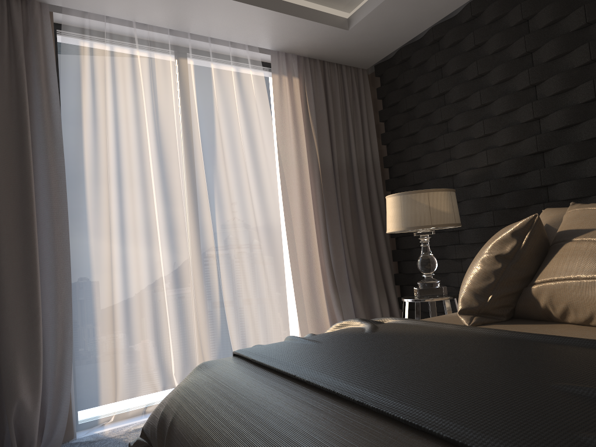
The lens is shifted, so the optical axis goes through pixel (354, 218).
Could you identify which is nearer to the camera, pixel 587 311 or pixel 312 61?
pixel 587 311

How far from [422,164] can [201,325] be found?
1986 millimetres

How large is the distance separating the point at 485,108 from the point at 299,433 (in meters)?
2.80

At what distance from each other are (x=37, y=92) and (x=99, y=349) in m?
1.49

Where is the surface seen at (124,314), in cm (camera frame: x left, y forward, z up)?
(140, 312, -58)

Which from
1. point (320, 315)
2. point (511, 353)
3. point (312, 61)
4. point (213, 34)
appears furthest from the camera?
point (312, 61)

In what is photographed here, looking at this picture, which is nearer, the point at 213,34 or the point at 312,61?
the point at 213,34

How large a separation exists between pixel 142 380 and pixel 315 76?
257 cm

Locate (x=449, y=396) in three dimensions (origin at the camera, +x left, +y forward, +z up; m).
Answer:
(-0.18, 0.99, -0.34)

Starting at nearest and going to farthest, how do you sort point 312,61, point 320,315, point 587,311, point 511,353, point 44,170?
point 511,353, point 587,311, point 44,170, point 320,315, point 312,61

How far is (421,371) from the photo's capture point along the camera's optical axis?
3.88 feet

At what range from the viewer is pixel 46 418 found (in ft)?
8.80

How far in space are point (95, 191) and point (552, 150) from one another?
8.79 feet

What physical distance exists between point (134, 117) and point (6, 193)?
2.86 ft

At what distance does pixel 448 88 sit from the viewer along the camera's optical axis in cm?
364

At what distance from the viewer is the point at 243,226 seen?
12.0ft

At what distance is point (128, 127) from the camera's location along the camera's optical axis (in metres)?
3.21

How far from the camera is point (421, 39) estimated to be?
3905 mm

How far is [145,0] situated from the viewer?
3030mm

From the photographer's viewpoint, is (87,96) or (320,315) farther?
(320,315)

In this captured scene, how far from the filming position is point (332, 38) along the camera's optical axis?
149 inches

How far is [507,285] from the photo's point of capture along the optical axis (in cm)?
183

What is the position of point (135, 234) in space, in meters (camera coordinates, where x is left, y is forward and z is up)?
(1.35, 3.16, -0.10)
